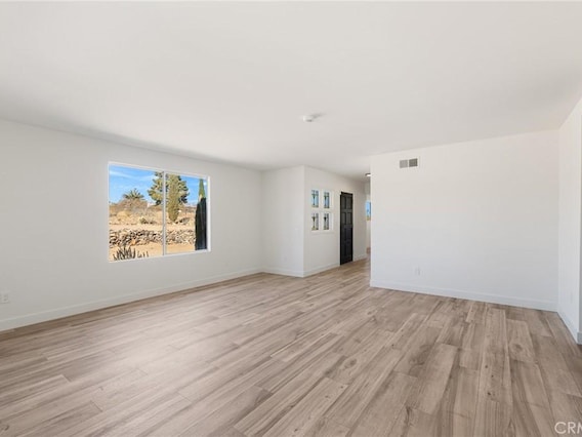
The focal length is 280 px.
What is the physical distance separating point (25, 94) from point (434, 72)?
379 centimetres

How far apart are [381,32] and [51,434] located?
322 centimetres

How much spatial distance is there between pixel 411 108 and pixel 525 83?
3.21 ft

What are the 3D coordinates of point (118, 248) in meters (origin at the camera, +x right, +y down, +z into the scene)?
(-2.72, 0.48, 4.49)

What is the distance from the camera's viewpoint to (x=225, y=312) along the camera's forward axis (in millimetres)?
3876

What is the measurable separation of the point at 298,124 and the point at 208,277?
3.70 metres

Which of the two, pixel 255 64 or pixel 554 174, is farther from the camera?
pixel 554 174

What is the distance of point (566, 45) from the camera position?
184 cm

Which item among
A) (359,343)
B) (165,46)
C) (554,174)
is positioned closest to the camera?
(165,46)

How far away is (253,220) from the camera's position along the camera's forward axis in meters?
6.76

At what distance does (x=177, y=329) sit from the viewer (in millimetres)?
3294

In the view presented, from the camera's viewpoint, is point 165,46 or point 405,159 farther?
point 405,159

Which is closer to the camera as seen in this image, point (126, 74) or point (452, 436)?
point (452, 436)

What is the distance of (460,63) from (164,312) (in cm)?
440

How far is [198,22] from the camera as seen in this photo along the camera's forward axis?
67.7 inches

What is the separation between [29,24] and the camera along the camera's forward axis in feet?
5.88

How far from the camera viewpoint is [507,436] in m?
1.54

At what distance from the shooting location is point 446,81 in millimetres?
2379

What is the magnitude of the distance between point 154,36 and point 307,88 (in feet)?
4.18

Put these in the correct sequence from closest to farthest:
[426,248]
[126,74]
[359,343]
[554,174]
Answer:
1. [126,74]
2. [359,343]
3. [554,174]
4. [426,248]

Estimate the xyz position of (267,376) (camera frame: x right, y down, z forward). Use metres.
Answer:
(-0.18, 1.28, 2.25)

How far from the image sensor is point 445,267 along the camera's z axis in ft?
14.6

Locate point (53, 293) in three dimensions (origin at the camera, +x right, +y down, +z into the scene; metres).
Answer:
(-3.13, 1.00, 3.81)
